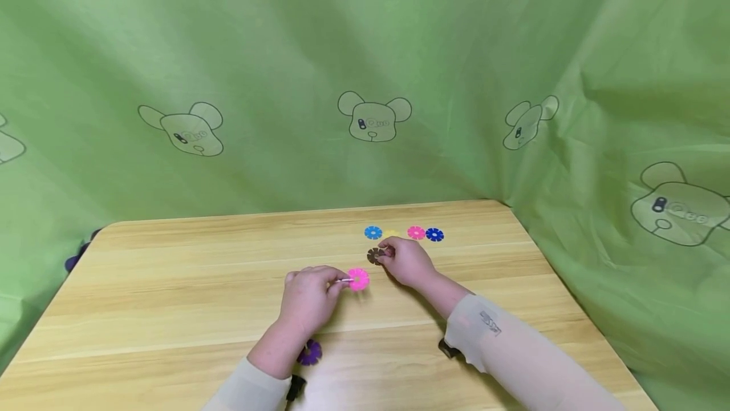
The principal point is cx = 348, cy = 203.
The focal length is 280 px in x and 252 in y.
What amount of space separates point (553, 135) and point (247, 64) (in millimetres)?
559

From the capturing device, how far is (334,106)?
0.46 m

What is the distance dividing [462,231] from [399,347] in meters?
0.33

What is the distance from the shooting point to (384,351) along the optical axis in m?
0.47

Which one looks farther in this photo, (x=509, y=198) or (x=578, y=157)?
(x=509, y=198)

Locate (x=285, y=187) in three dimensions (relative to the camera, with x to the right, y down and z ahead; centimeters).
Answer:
(-14.4, -4.2, 63.3)

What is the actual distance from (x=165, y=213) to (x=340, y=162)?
1.390 feet

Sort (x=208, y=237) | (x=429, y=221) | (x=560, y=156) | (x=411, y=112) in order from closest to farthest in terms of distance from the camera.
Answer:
(x=411, y=112)
(x=560, y=156)
(x=208, y=237)
(x=429, y=221)

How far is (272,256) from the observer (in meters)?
0.59

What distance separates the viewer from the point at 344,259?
585 millimetres

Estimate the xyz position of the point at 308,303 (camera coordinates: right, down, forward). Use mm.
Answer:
(-56, 156, 391)

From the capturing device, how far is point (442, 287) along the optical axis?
0.45 m

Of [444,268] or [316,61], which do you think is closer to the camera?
[316,61]

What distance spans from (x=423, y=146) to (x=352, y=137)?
137mm

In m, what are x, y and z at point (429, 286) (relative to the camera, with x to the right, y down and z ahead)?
(0.135, 0.153, 0.459)

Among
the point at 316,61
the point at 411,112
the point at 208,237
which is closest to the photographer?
the point at 316,61

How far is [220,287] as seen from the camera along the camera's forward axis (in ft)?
1.79

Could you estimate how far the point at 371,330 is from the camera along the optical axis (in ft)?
1.62

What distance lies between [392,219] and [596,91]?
44.7 cm

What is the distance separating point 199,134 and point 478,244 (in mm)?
618

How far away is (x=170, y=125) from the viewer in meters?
0.45

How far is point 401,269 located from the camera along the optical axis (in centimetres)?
49.7
